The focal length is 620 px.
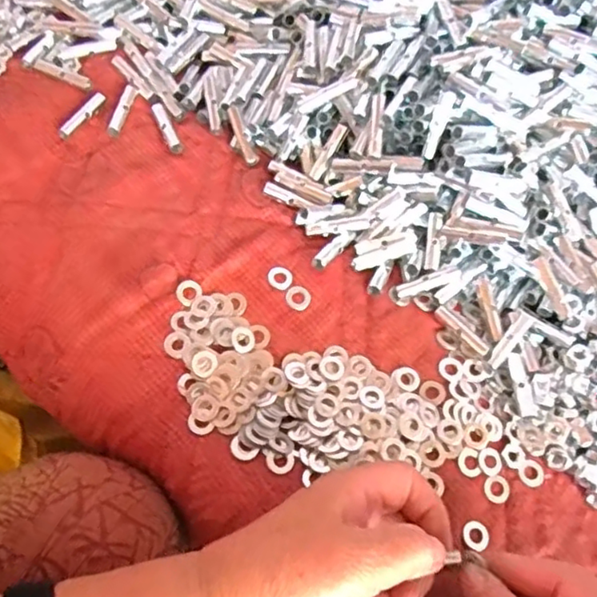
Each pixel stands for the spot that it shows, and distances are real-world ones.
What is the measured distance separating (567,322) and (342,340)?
0.146 m

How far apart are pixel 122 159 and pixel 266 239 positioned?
12.0 cm

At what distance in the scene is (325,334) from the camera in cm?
39.2

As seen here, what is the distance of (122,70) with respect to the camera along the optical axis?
0.457 metres

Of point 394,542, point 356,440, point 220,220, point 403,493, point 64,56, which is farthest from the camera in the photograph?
point 64,56

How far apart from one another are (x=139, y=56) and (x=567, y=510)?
1.400ft

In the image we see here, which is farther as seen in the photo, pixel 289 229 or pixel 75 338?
pixel 289 229

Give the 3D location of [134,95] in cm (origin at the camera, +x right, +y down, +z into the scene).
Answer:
(-12.1, -14.9, 45.2)

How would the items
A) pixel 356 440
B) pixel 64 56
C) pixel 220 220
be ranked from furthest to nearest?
pixel 64 56 → pixel 220 220 → pixel 356 440

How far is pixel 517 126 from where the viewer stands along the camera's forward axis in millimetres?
429

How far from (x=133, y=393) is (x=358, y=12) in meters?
0.316

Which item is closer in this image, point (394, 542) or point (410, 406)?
point (394, 542)

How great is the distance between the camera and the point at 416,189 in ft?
1.388

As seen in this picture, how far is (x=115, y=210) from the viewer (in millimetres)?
410

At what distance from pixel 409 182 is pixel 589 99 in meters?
0.141

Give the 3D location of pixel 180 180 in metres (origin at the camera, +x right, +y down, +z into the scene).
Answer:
(-0.082, -0.082, 0.427)

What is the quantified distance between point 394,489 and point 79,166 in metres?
0.296

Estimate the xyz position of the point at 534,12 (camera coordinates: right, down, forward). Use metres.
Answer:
(0.166, -0.201, 0.433)

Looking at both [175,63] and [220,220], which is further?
[175,63]

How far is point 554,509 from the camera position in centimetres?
36.1

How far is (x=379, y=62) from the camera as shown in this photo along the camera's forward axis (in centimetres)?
43.2

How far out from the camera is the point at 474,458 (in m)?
0.367

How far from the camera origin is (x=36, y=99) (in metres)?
0.438
